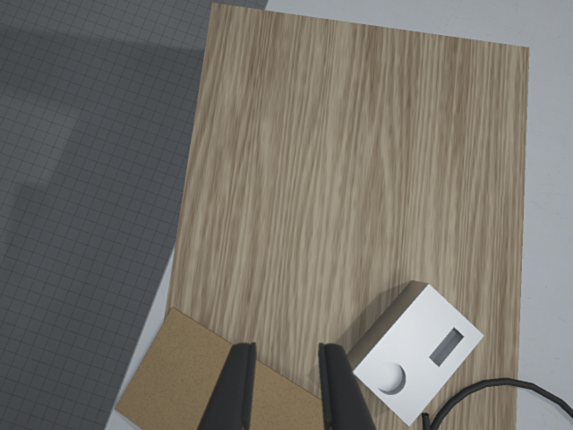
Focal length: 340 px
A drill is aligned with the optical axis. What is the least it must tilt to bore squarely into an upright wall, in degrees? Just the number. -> 83
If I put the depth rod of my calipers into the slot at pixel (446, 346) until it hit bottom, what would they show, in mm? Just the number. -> 15
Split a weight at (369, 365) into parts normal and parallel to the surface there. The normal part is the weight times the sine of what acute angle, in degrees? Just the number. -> 90
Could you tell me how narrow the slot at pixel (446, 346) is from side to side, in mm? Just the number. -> 13
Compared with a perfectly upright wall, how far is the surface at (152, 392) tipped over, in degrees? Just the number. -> 78
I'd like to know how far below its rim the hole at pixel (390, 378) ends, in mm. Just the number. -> 9
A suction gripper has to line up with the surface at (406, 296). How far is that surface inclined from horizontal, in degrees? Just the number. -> 90
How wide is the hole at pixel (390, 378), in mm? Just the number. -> 29
